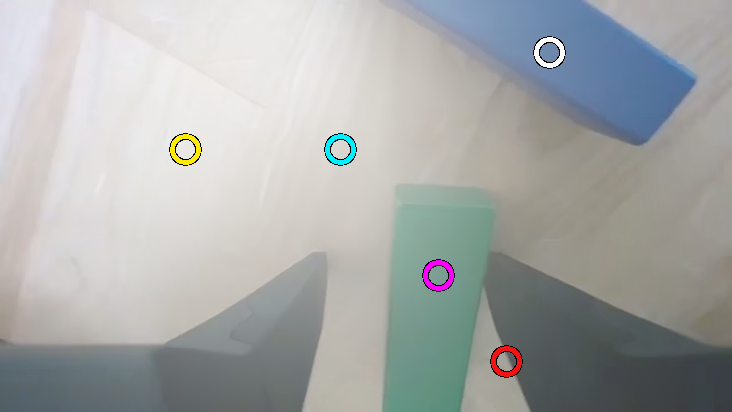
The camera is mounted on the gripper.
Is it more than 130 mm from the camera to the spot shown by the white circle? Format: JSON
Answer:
{"estimate": false}
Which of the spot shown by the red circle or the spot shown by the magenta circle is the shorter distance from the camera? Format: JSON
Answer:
{"estimate": "spot shown by the magenta circle"}
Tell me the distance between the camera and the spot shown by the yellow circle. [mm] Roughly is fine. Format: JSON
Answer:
{"estimate_mm": 100}
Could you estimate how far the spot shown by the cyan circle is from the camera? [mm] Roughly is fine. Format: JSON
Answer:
{"estimate_mm": 97}
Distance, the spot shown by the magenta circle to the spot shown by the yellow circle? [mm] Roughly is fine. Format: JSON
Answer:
{"estimate_mm": 75}
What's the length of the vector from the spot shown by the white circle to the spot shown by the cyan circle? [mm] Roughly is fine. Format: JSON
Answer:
{"estimate_mm": 52}
